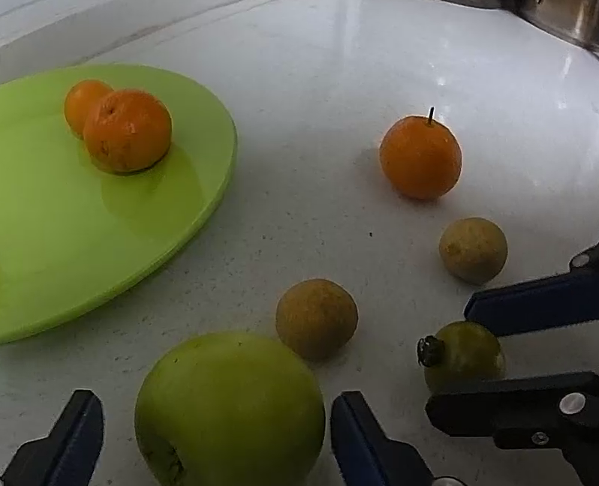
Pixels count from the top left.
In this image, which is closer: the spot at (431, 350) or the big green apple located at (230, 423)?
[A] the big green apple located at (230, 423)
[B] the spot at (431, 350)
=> A
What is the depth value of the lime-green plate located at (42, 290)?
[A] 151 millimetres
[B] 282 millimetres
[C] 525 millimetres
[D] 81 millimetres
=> A
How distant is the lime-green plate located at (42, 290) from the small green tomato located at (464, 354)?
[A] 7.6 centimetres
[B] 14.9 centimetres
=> B
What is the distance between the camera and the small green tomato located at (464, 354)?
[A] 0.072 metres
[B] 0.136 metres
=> B
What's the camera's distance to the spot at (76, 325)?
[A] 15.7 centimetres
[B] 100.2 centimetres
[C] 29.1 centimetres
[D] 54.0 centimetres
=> A
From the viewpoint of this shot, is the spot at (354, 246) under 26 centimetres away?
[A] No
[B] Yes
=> B
